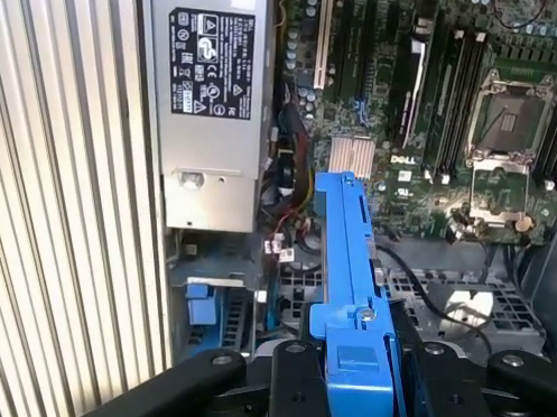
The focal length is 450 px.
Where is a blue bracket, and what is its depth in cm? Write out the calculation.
Pixel: (352, 318)
Opposite edges: (310, 314), (386, 297)
Size in pixels = sqrt((386 - 310)^2 + (314 - 297)^2) = 78 px
Real size: about 2.8 cm
Depth = focal length * real size / size in pixels = 450 * 2.8 / 78 = 16.2 cm
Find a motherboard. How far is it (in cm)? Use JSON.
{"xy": [444, 70], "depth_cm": 42.3}
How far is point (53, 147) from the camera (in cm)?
48.2
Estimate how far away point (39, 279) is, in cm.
55.3
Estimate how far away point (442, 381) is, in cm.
10.8
